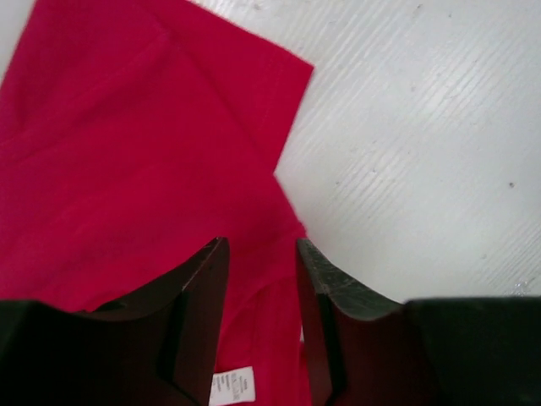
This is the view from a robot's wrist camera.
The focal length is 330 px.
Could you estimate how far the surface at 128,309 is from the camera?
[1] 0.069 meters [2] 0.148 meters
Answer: [1]
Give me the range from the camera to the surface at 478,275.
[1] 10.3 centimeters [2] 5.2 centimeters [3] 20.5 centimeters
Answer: [3]
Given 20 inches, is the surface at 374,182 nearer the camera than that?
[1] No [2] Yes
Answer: [2]
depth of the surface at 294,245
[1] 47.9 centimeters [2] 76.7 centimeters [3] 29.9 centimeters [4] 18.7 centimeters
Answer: [4]
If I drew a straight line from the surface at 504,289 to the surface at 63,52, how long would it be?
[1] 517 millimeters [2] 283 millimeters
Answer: [2]
